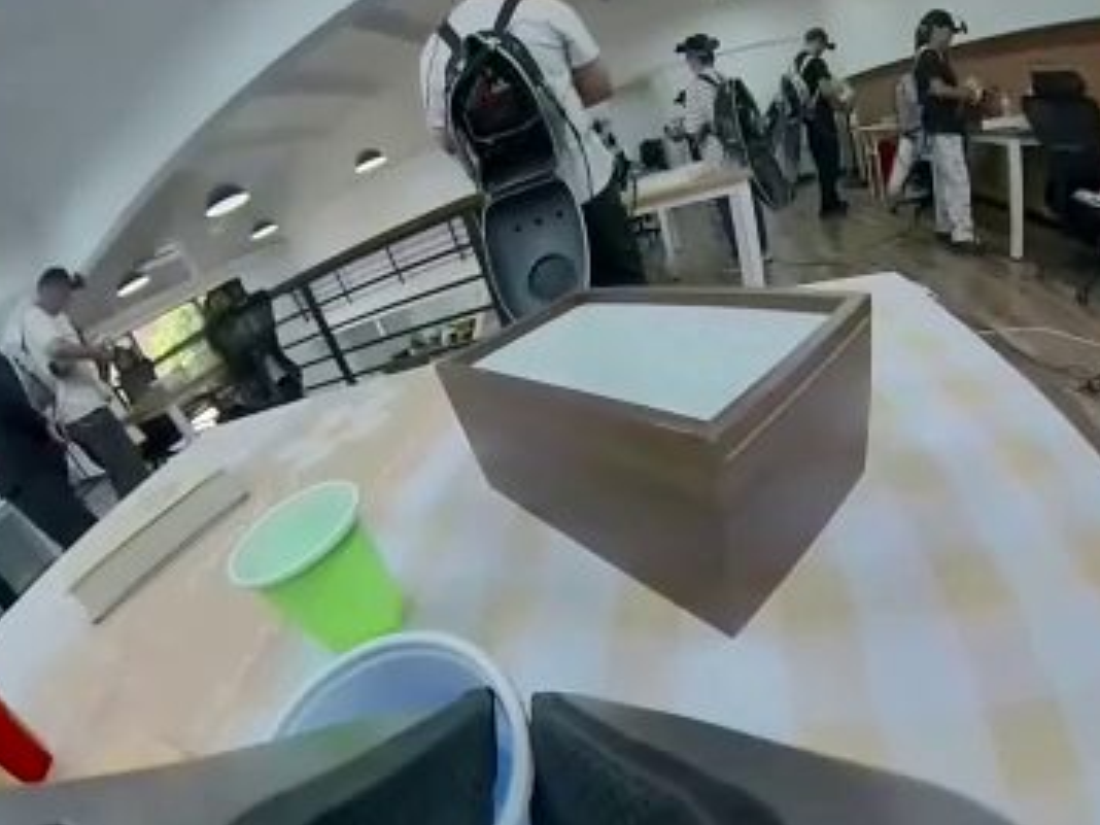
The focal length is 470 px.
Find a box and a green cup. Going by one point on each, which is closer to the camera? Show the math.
Box: at (690, 434), depth ≈ 13.4 cm
Green cup: at (325, 600), depth ≈ 20.7 cm
Comparison: 13.4 < 20.7
Answer: box
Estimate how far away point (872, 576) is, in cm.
16.5
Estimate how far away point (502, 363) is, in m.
0.249
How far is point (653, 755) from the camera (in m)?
0.070
